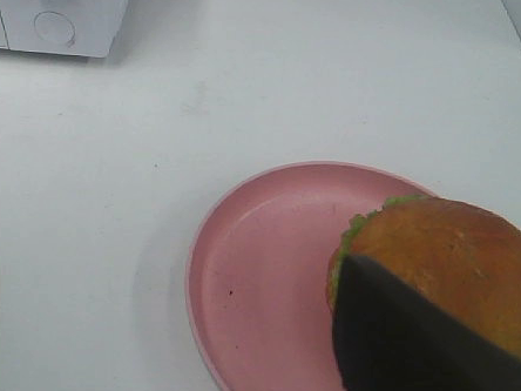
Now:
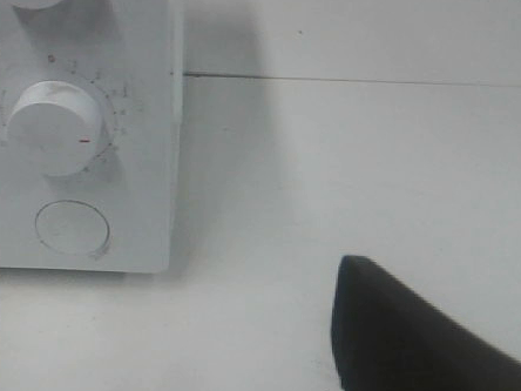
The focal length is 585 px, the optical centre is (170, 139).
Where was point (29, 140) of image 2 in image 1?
out of view
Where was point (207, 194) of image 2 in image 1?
[146, 21]
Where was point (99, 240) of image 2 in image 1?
[69, 36]
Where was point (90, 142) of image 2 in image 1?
out of view
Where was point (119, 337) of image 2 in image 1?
[80, 89]
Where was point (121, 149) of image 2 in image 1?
out of view
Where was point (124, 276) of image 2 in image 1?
[88, 62]
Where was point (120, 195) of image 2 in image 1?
[78, 9]
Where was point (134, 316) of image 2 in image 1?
[90, 80]
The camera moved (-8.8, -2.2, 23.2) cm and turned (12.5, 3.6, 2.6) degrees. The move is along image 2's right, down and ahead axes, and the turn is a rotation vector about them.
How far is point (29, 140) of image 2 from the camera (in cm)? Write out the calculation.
Match in image 1: out of view, so can't triangulate
Estimated depth ≈ 23.6 cm
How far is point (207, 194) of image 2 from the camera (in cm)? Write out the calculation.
Match in image 1: (146, 21)
Lens distortion: small
Corrected for the turn = (146, 21) rotated by (-12.5, -3.6, -2.6) degrees = (107, 152)
Parallax in x = 107 - 207 = -100 px
Pixels from centre = 107 - 170 = -63 px
Depth = (focal length · move right - pixels from centre · move ahead) / parallax = (585 · (-8.8) - (-63) · 23.2) / (-100) = (-5148 - (-1461.6)) / (-100) = -3686.4 / (-100) = 36.9 cm
